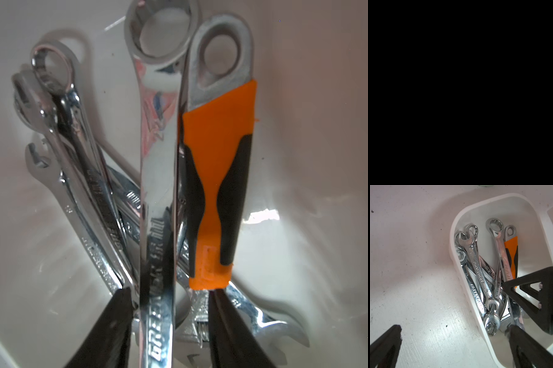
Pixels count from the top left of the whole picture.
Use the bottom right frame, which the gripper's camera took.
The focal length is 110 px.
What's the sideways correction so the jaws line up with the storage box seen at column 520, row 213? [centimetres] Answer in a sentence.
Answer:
To be in line with the storage box seen at column 520, row 213, the fingertips should slide 12.5 centimetres right.
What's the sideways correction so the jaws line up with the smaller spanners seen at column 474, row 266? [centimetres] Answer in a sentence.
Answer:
To be in line with the smaller spanners seen at column 474, row 266, the fingertips should slide 3.9 centimetres right.
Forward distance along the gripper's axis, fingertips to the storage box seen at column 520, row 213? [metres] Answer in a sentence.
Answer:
Depth-wise, along the approach, the storage box seen at column 520, row 213 lies in front of the fingers by 0.171 metres.
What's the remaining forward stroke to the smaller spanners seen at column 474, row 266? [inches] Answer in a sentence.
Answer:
The approach-axis offset between the TCP and the smaller spanners seen at column 474, row 266 is 5.2 inches.
